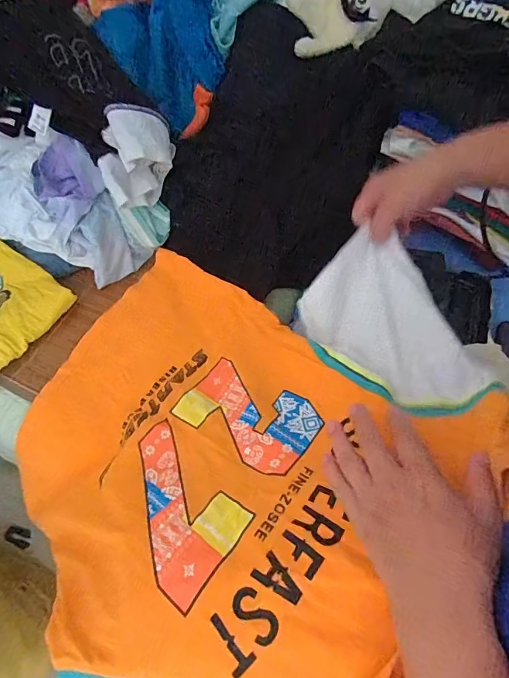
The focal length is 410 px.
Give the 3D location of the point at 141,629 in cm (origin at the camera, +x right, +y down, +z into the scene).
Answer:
(-8.4, 21.7, 30.9)

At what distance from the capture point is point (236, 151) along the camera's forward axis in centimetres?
56.8

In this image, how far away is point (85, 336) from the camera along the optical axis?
544 millimetres

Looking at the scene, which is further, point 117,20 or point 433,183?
point 117,20

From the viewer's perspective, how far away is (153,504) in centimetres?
37.9

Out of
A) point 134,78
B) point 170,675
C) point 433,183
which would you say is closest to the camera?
point 170,675

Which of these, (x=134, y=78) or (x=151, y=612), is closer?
(x=151, y=612)

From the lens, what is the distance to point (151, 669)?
29.9 cm

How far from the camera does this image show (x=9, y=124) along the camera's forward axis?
54.1cm

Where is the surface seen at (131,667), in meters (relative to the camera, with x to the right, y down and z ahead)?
(-0.089, 0.239, 0.301)

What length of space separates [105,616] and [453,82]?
2.271 feet

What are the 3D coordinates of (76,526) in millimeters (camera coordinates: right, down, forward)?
(-184, 194, 424)

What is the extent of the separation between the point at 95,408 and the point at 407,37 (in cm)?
63.4

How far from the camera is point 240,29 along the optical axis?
53.1cm

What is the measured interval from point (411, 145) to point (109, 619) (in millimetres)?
584

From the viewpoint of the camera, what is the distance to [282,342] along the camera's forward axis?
0.469 m

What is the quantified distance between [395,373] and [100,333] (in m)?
0.378

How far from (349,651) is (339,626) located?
0.052ft

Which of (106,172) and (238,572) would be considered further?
(106,172)

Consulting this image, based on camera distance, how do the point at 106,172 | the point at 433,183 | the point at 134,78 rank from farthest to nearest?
the point at 134,78
the point at 106,172
the point at 433,183

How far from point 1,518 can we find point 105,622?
64.9cm

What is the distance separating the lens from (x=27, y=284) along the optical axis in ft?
1.820

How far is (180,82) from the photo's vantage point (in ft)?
1.902
